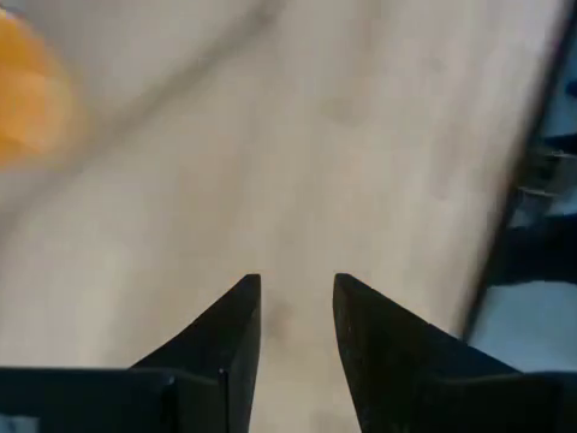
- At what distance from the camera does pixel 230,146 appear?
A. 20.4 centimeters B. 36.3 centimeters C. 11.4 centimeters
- B.
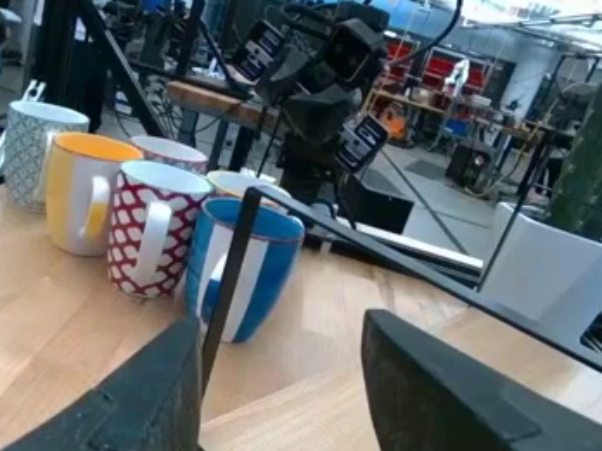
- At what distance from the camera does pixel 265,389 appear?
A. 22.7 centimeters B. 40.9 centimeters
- B.
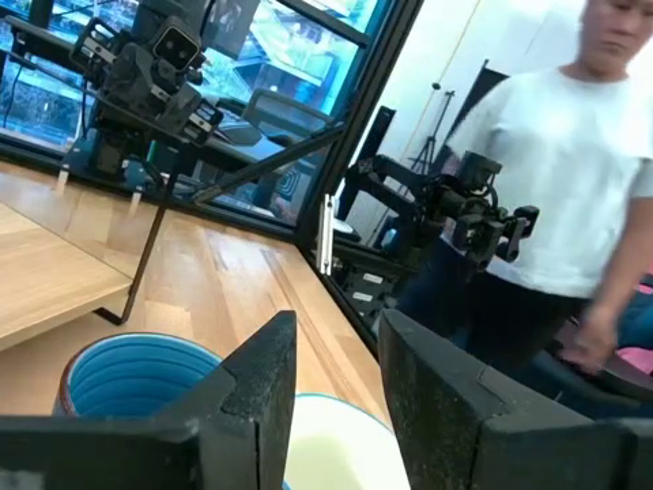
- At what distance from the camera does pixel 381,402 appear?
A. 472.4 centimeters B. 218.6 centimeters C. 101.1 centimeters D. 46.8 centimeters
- D.
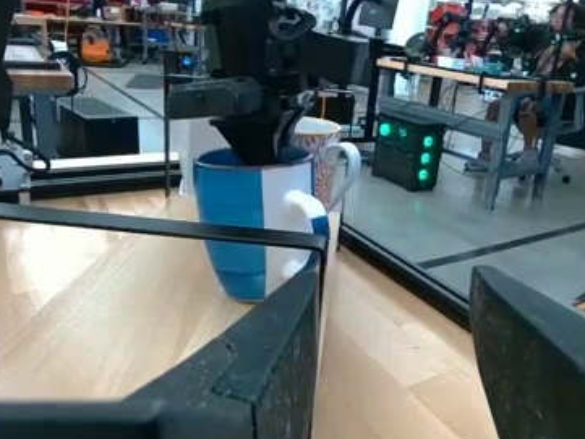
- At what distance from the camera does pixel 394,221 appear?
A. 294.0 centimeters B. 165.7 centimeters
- A.
